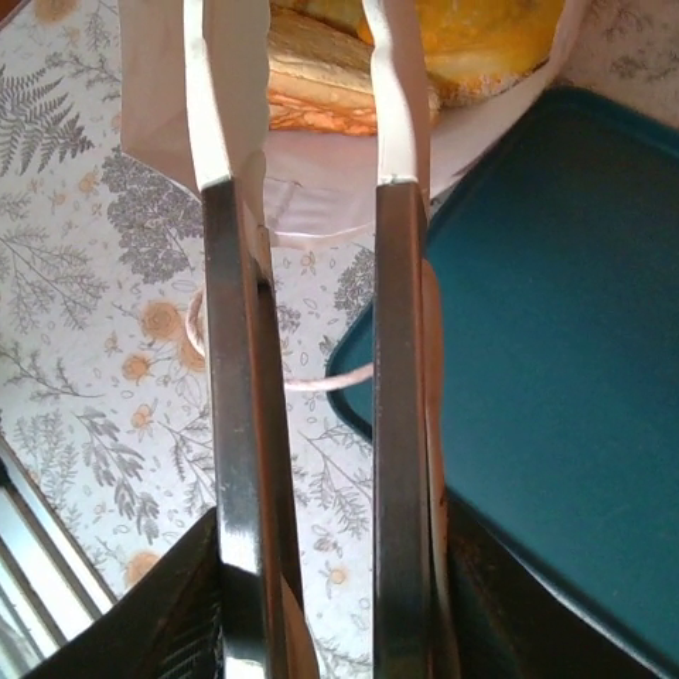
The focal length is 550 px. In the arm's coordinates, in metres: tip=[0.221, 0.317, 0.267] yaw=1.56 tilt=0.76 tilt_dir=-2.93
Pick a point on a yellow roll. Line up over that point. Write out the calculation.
Yellow roll: pixel (490, 31)
Where the gripper would land: (333, 529)
Error right in the image ~ 0.058 m
Error up in the image ~ 0.239 m
Image right, in the arm's axes = (cos(yaw), sin(yaw)) = (cos(1.56), sin(1.56)) = (0.011, 1.000)
Image up, in the arm's axes = (-sin(yaw), cos(yaw)) = (-1.000, 0.011)
Move = error right * image right + error up * image up = 0.058 * (0.011, 1.000) + 0.239 * (-1.000, 0.011) = (-0.238, 0.061) m
Target = tip + move = (0.221, 0.317) + (-0.238, 0.061) = (-0.017, 0.378) m
Length of the move = sqrt((-0.238)**2 + 0.061**2) = 0.246 m
Lined up before the move (within 0.02 m)? 0.246 >= 0.02, so no
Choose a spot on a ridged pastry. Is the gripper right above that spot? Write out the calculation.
Ridged pastry: pixel (317, 84)
Where the gripper would land: (333, 529)
Error right in the image ~ -0.029 m
Error up in the image ~ 0.199 m
Image right, in the arm's axes = (cos(yaw), sin(yaw)) = (cos(1.56), sin(1.56)) = (0.011, 1.000)
Image up, in the arm's axes = (-sin(yaw), cos(yaw)) = (-1.000, 0.011)
Move = error right * image right + error up * image up = -0.029 * (0.011, 1.000) + 0.199 * (-1.000, 0.011) = (-0.199, -0.027) m
Target = tip + move = (0.221, 0.317) + (-0.199, -0.027) = (0.022, 0.290) m
Length of the move = sqrt((-0.199)**2 + (-0.027)**2) = 0.201 m
Lined up (within 0.02 m)? 0.201 >= 0.02, so no
